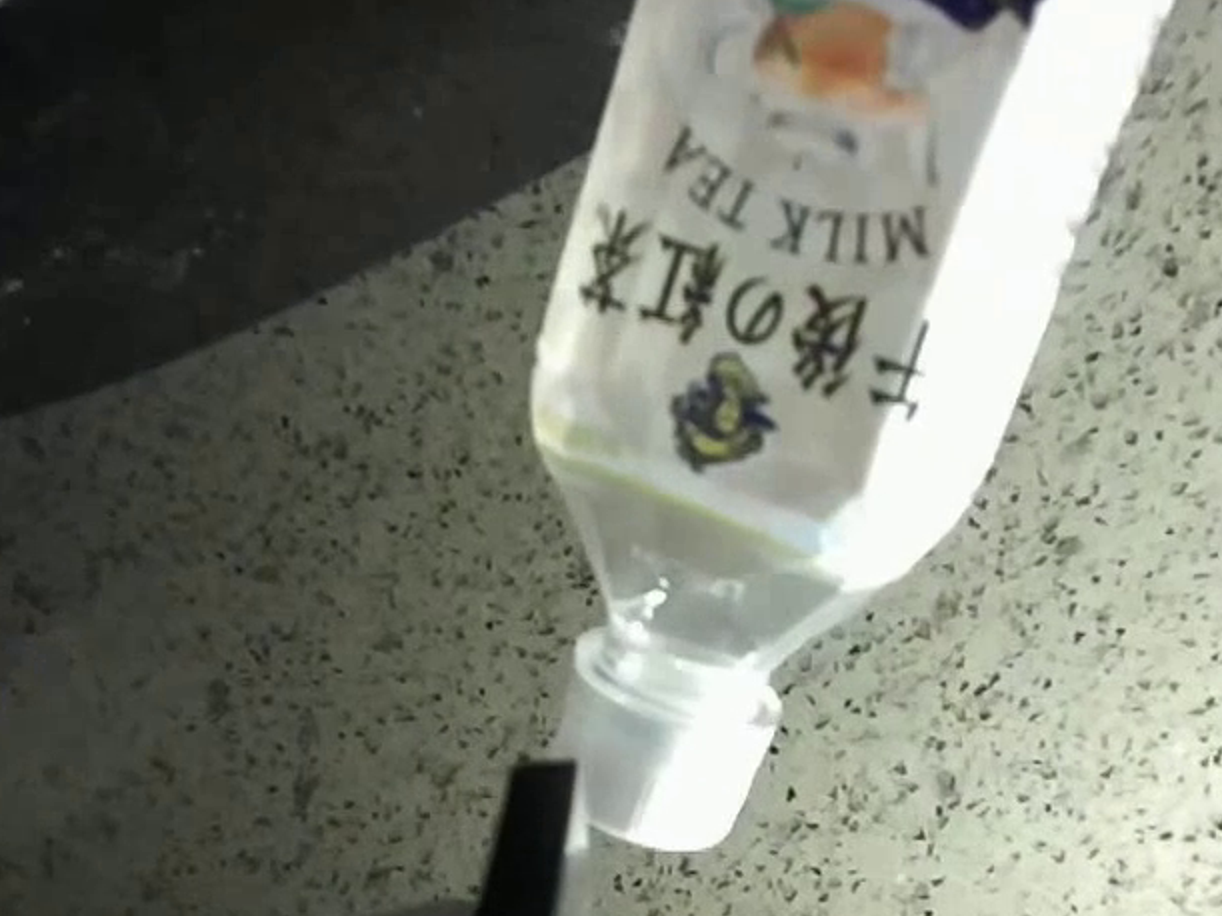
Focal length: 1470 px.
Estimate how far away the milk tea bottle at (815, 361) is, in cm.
18.4
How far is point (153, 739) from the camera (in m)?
0.437
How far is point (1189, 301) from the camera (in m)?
0.328
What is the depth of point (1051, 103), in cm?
16.6
